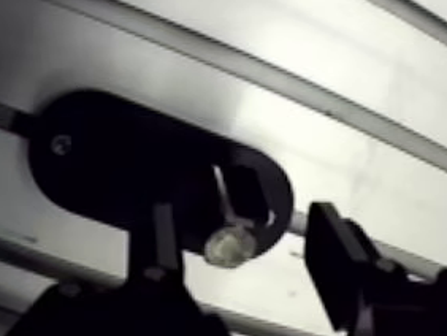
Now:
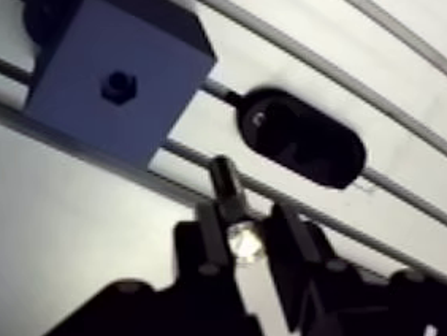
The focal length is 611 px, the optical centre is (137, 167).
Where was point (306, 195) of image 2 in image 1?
[208, 288]
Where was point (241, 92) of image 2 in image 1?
[30, 107]
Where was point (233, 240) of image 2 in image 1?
moved
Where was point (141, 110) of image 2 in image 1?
out of view
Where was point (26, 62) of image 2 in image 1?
out of view
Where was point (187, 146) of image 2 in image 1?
out of view
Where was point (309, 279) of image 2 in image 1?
on the gripper
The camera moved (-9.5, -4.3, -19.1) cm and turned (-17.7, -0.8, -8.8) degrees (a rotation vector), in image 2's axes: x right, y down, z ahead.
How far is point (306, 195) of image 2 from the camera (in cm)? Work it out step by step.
Same point in image 1: (208, 288)
Lens distortion: too large to triangulate
Depth by eye ~ 43.9 cm
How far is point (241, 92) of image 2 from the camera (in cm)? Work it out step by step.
Same point in image 1: (30, 107)
Lens distortion: small
Corrected for the turn = (30, 107) rotated by (17.7, 0.8, 8.8) degrees = (57, -112)
Parallax in y = -112 - 92 = -204 px
Pixels from centre = -112 - 167 = -279 px
Depth = (focal length * move down - pixels from centre * move ahead) / parallax = (611 * (-4.3) - (-279) * (-19.1)) / (-204) = (-2627.3 - 5328.9) / (-204) = -7956.2 / (-204) = 39.0 cm
